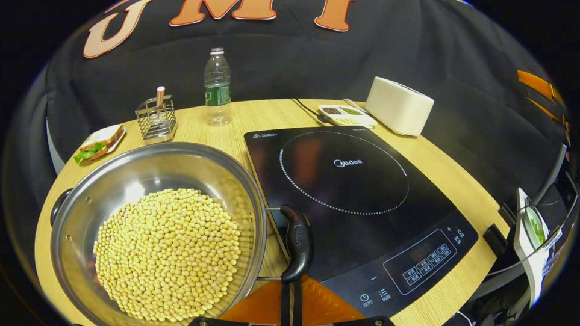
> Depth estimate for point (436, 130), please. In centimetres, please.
I'd say 71.9 centimetres.
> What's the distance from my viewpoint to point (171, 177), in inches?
I'd estimate 9.2 inches.
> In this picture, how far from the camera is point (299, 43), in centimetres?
57.8 centimetres from the camera.
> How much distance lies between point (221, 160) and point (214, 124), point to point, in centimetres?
28.0 centimetres
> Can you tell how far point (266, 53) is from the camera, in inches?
That's 22.9 inches.
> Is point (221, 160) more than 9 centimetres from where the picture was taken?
Yes.
